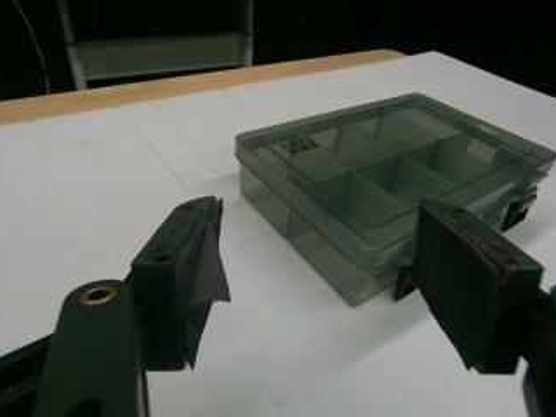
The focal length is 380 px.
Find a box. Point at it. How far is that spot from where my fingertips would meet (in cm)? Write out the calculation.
Where the fingertips would meet: at (312, 234), depth ≈ 11.4 cm
Box: at (343, 169), depth ≈ 24.6 cm
Ahead = object depth - fingertip depth = 24.6 - 11.4 = 13.2 cm
Right of the fingertips ≈ 3.1 cm
Down from the fingertips ≈ -3.3 cm
Distance = sqrt(ahead^2 + right^2 + down^2) = sqrt(13.2^2 + 3.1^2 + (-3.3)^2) = 14.0 cm
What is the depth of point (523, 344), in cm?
7.0
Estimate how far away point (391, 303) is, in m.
0.216
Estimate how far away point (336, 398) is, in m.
0.170
